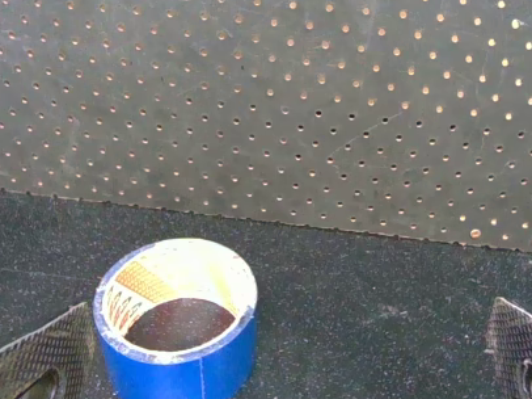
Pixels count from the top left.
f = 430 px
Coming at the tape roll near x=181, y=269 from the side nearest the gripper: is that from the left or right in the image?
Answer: right
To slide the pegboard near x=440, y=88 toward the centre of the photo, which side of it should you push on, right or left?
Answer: right
